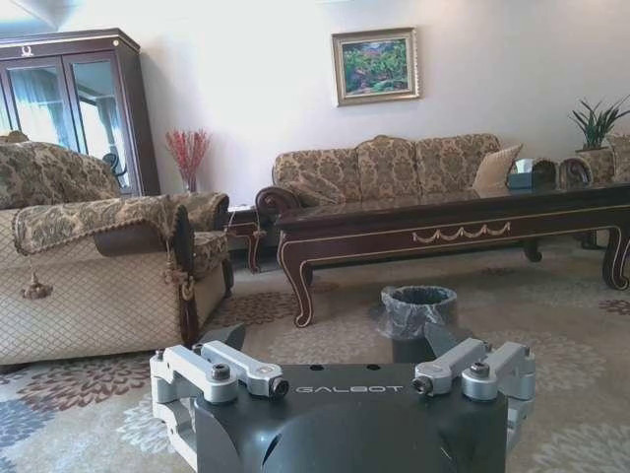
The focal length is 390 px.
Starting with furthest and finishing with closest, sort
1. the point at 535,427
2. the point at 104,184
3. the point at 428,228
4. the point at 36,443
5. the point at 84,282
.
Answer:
the point at 104,184 > the point at 428,228 > the point at 84,282 > the point at 36,443 > the point at 535,427

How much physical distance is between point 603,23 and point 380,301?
12.097ft

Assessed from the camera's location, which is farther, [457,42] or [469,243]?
[457,42]

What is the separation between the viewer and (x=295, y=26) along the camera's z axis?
11.680 feet

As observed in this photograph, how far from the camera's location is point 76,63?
3182 millimetres

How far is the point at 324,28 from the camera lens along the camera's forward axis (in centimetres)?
357.0

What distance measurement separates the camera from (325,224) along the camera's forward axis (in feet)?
5.67

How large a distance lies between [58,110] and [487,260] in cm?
364.8

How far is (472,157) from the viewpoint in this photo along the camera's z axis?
3.43 meters

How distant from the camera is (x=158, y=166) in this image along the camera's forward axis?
369.9 centimetres

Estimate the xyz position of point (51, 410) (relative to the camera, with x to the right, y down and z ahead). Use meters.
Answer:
(-0.881, 0.560, 1.276)

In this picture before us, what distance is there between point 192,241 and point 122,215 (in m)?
0.34

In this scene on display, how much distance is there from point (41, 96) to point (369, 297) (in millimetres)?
3212

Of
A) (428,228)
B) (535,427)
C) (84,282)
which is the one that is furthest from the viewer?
(428,228)

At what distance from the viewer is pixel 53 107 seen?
3259 mm

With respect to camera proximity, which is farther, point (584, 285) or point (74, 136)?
point (74, 136)

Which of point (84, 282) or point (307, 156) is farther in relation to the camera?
point (307, 156)

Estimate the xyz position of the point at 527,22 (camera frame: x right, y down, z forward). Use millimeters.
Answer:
(1972, -2060, 3609)

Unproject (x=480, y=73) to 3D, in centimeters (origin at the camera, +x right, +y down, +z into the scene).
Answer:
(155.6, -159.7, 365.8)

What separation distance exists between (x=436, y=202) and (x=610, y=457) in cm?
113.9

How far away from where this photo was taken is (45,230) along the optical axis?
1365 millimetres

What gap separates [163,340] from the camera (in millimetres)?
1553

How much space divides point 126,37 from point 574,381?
12.570 feet
